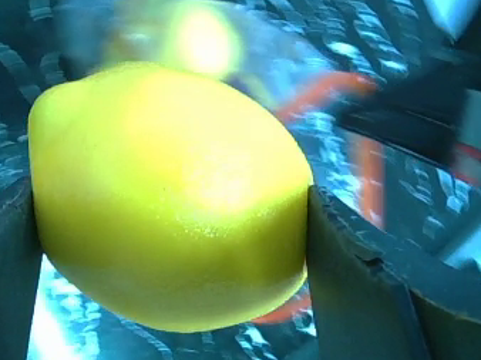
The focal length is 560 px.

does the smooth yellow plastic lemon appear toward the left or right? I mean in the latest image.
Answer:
left
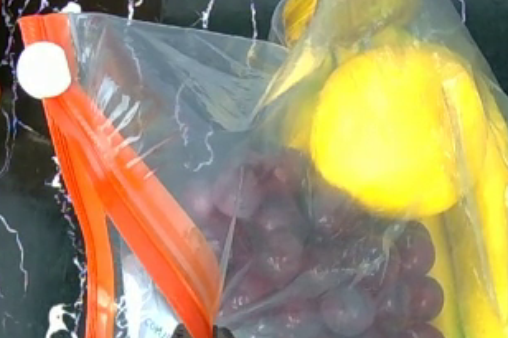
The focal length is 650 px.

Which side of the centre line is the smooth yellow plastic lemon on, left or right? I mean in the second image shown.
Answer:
right
